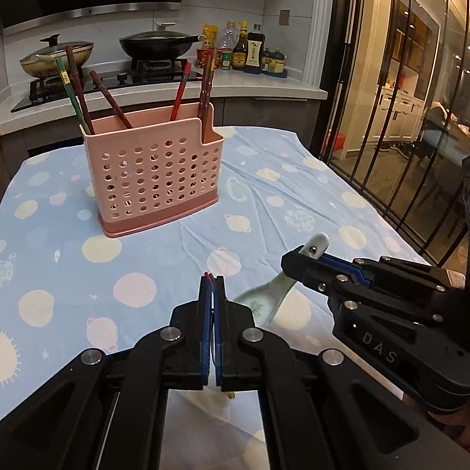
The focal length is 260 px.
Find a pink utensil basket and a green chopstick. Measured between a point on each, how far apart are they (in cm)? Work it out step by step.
Pink utensil basket: pixel (154, 174), depth ≈ 30.7 cm
Green chopstick: pixel (80, 119), depth ≈ 26.5 cm
Offset in the image plane ≈ 10.9 cm
Depth offset = 30.7 − 26.5 = 4.2 cm
Straight-line distance = √(offset in the image plane² + depth offset²) = √(10.9² + 4.2²) = 11.7 cm
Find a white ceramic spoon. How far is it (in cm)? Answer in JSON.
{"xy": [266, 298], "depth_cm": 16.7}
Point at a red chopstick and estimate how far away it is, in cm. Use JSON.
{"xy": [187, 68], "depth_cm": 32.0}
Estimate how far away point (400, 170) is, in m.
2.335
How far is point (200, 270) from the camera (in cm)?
30.2
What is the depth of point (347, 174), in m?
1.145
